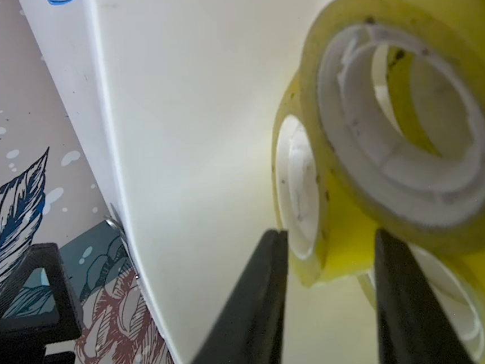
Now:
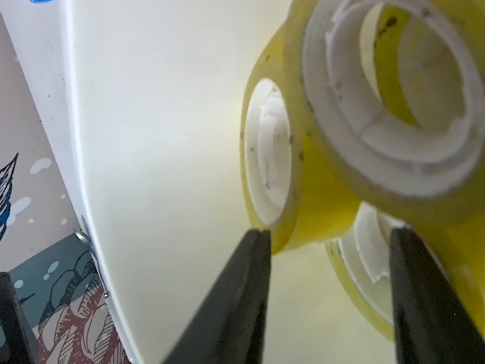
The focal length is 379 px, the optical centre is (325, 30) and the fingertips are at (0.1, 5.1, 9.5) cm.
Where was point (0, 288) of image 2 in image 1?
[49, 257]
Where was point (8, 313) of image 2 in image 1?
[57, 279]
